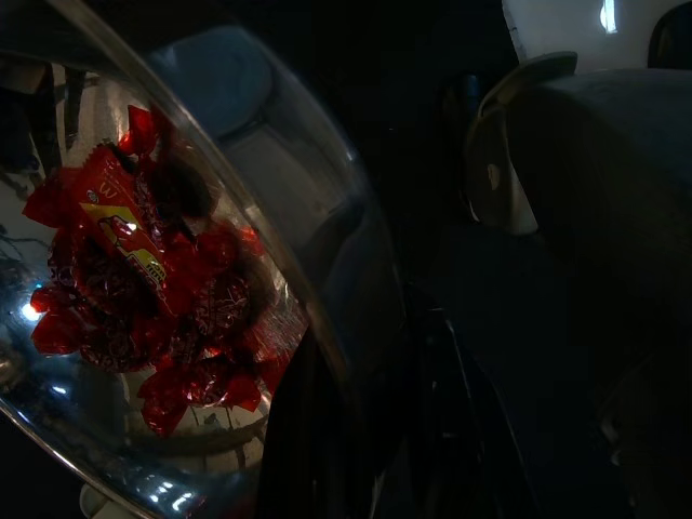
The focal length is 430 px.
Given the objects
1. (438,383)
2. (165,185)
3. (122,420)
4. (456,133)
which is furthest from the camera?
(456,133)

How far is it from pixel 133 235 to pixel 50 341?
6.9 centimetres

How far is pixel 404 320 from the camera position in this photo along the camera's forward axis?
7.9 cm

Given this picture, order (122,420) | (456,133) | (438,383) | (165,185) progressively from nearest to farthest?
(438,383) < (165,185) < (122,420) < (456,133)

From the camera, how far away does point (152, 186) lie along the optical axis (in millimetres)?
144

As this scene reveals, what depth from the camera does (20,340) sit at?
0.195 meters

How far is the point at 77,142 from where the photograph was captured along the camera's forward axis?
0.490 feet

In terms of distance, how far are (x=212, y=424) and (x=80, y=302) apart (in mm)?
77

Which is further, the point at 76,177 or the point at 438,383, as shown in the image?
the point at 76,177

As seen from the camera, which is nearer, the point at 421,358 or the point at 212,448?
the point at 421,358

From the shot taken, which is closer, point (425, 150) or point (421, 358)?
point (421, 358)

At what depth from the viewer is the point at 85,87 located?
0.132 m

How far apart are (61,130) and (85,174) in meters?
0.017

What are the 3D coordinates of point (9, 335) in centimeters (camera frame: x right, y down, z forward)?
(-15.3, 3.4, 19.3)

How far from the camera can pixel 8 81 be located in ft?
0.425

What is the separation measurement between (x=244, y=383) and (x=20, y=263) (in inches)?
4.45

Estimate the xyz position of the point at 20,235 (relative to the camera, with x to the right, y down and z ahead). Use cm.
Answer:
(-13.9, -1.1, 18.1)

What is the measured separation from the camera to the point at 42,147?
15.5cm

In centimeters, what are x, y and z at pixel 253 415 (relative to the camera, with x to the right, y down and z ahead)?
(-4.0, 6.6, 18.4)

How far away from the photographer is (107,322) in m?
0.177

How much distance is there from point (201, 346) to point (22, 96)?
10.4 cm

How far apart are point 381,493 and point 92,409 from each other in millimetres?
183

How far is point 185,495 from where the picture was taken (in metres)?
0.188
